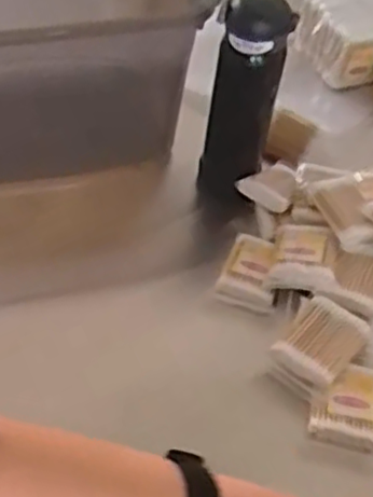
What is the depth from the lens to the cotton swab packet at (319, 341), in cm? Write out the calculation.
Edges: (343, 308), (292, 386)
True span across the line of sight ≈ 8.5 cm
Span in the image = √((343 − 292)² + (386 − 308)²) = 93 px
Focal length ≈ 690 px
Distance from the camera = focal length × true span / span in the image = 690 × 8.5 / 93 = 63.1 cm
